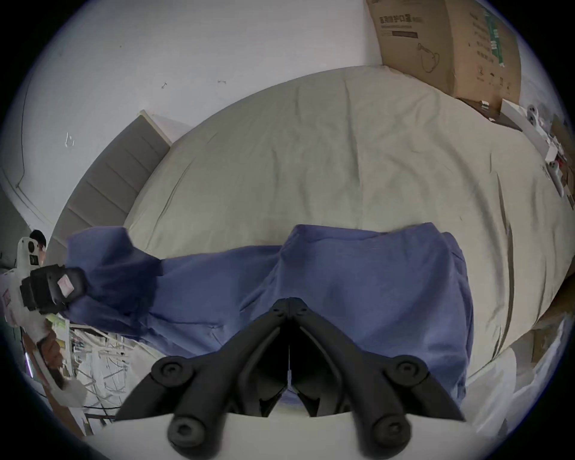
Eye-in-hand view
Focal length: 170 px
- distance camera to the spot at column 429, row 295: 11cm
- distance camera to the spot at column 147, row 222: 43cm
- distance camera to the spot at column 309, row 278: 16cm
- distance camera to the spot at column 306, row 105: 41cm
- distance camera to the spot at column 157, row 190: 53cm
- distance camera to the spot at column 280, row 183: 26cm
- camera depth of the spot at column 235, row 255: 20cm
